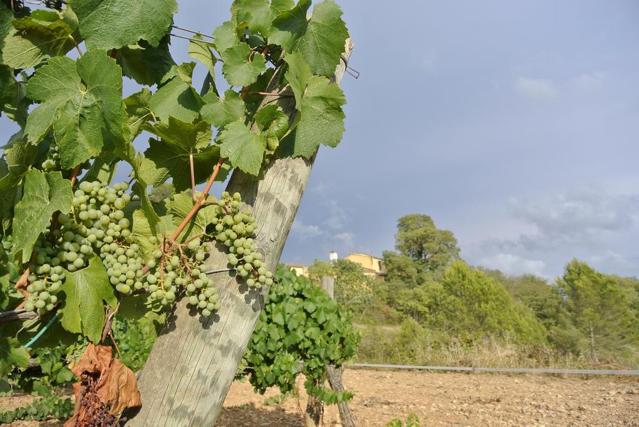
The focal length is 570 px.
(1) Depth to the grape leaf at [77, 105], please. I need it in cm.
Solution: 68.2
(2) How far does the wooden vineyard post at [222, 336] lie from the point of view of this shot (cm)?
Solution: 71.5
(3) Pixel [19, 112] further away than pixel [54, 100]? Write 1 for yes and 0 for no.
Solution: 1
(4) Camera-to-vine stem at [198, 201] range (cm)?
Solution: 73.7
